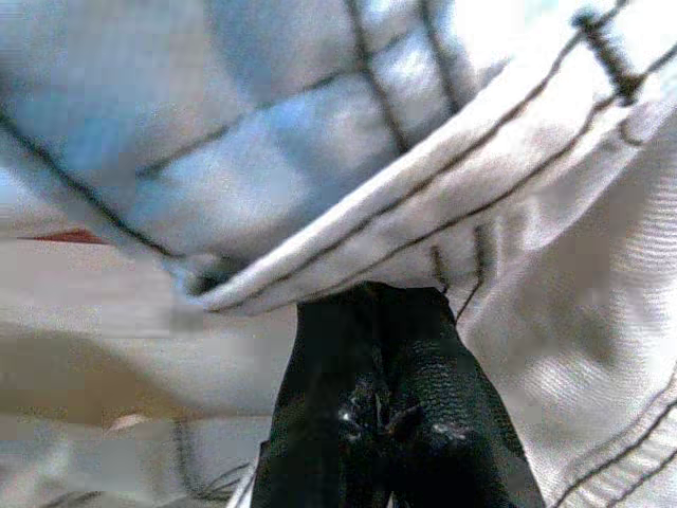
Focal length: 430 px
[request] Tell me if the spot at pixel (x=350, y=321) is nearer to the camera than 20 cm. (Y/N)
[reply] Y
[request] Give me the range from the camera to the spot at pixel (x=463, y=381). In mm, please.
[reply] Approximately 61 mm.
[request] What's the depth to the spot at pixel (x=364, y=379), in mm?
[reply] Close to 64 mm.
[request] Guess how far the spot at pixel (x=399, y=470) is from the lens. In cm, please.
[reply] Roughly 5.8 cm.
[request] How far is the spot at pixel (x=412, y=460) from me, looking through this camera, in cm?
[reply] Roughly 5.7 cm from the viewpoint.
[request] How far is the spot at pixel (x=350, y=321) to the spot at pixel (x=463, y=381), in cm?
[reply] My estimate is 2.0 cm.
